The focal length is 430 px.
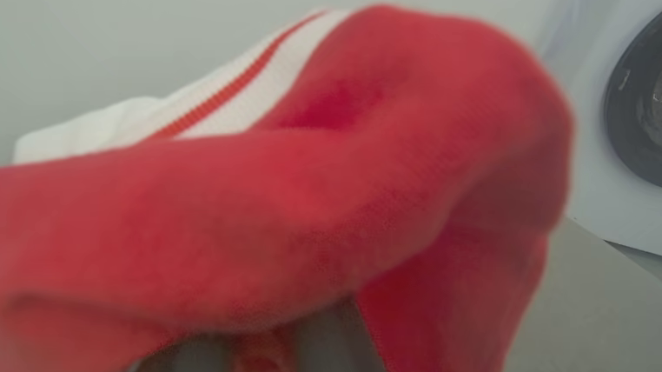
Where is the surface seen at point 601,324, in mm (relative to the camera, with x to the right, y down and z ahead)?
(248, 127, 423)

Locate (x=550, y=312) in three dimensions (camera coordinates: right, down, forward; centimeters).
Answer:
(19.5, 11.3, 40.9)

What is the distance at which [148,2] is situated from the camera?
1.507ft

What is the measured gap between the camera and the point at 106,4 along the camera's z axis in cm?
43.3

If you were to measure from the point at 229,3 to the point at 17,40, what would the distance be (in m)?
0.25

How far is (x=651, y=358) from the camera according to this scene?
0.41 meters

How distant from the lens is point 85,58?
45.1 centimetres

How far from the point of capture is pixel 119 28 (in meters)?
0.45

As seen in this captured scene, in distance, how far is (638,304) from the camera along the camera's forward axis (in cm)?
46.4

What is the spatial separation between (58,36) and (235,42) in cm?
21.7

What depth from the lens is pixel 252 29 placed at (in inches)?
21.95

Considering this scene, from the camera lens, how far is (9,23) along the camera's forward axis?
0.39 m

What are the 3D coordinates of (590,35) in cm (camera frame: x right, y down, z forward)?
(45.5, -26.7, 77.3)

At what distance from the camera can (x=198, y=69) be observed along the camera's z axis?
1.777 feet
